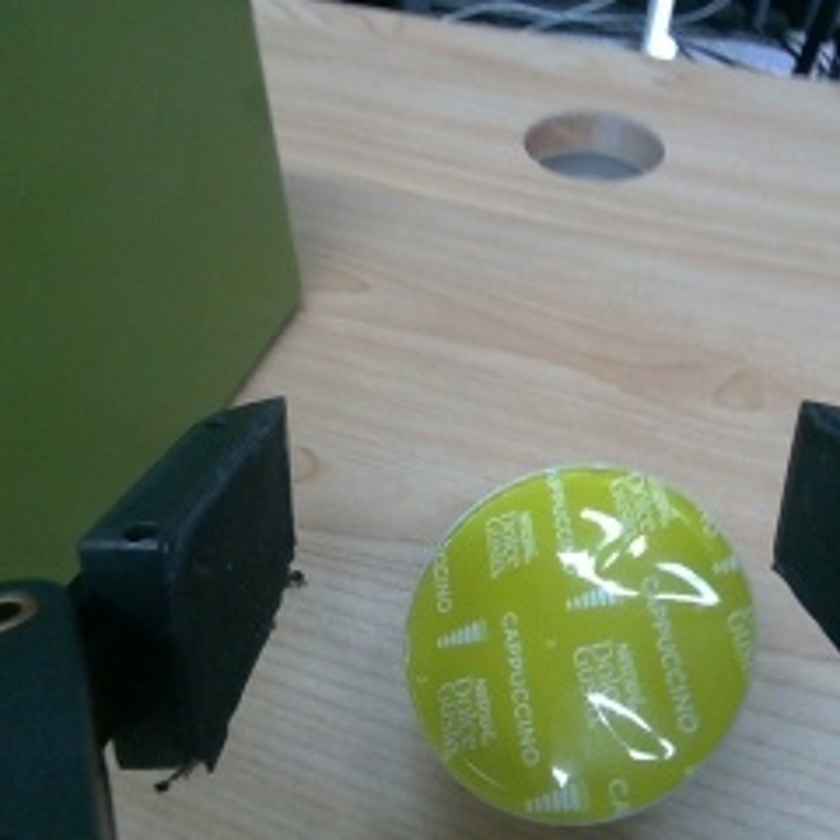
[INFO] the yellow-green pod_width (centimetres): 5
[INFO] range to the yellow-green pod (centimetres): 11
